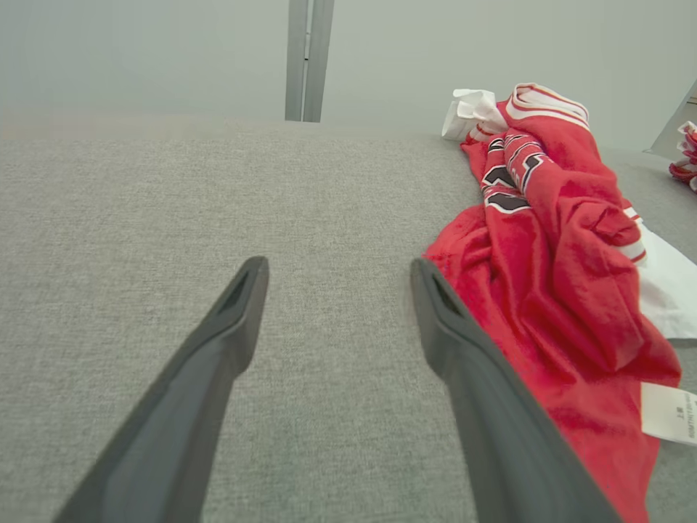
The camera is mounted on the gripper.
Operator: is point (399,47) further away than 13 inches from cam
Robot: yes
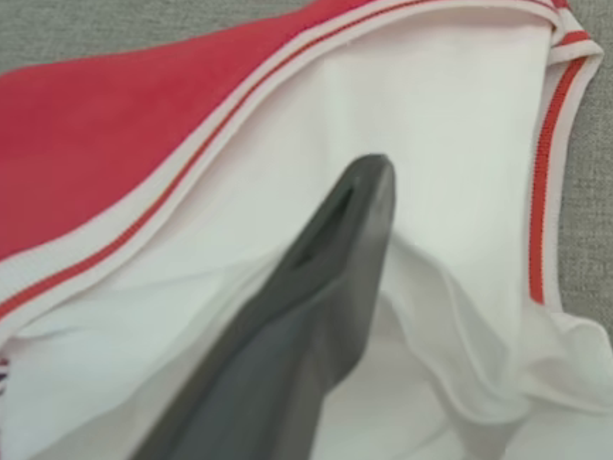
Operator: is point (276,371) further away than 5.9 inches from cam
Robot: no
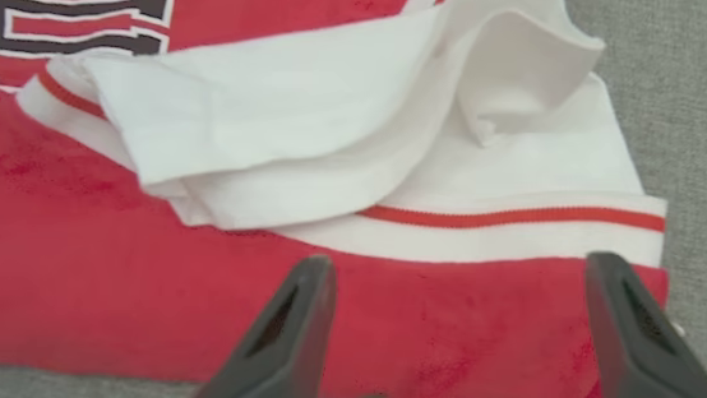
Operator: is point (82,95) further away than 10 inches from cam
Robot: no
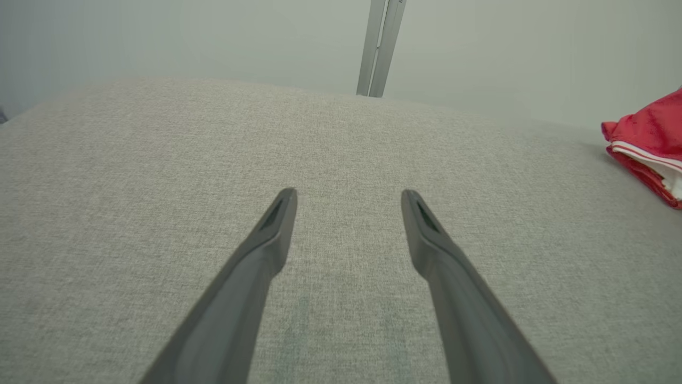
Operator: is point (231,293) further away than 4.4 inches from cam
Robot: no
